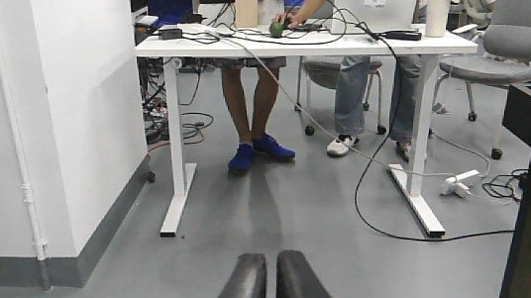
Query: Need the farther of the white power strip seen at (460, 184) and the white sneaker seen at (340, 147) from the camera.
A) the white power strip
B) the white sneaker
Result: B
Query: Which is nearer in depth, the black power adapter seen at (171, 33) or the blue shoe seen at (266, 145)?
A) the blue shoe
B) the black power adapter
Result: B
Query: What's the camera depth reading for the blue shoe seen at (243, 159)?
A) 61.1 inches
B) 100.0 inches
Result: B
